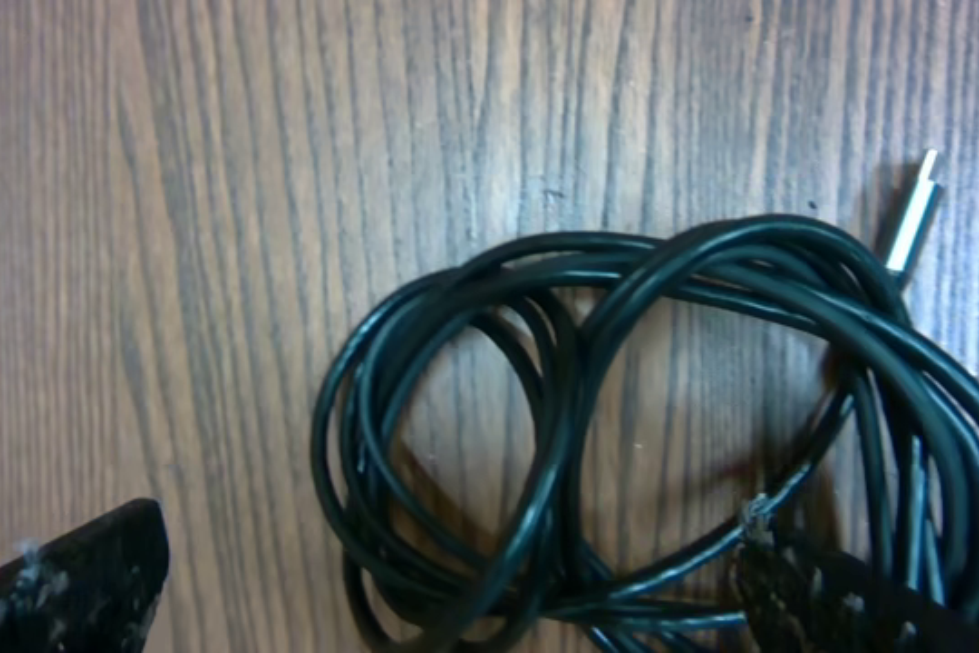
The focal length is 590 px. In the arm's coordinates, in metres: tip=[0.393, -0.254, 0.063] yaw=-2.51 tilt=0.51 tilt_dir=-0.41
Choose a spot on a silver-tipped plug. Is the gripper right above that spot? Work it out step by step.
Silver-tipped plug: pixel (916, 216)
Spot straight below the gripper: (524, 446)
Gap right in the image ≈ 0.089 m
Gap up in the image ≈ 0.060 m
Image right, in the arm's axes = (cos(yaw), sin(yaw)) = (cos(-2.51), sin(-2.51)) = (-0.807, -0.590)
Image up, in the arm's axes = (-sin(yaw), cos(yaw)) = (0.590, -0.807)
Move = gap right · image right + gap up · image up = 0.089 · (-0.807, -0.590) + 0.060 · (0.590, -0.807) = (-0.036, -0.101) m
Goal = tip + move = (0.393, -0.254) + (-0.036, -0.101) = (0.357, -0.355) m
Length of the move = √((-0.036)² + (-0.101)²) = 0.107 m
Lined up (within 0.02 m)? 0.107 ≥ 0.02, so no
